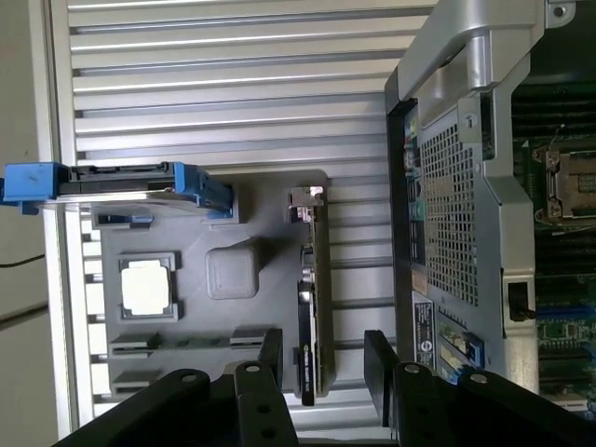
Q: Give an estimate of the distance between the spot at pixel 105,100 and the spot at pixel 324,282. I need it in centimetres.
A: 27.4 cm
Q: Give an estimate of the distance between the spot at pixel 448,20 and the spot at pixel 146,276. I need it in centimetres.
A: 30.1 cm
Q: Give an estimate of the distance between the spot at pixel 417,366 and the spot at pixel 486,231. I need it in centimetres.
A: 11.5 cm
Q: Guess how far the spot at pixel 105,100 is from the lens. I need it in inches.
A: 13.9 in
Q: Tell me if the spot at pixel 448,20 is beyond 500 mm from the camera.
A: nope
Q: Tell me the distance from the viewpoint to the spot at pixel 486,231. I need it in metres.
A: 0.196 m
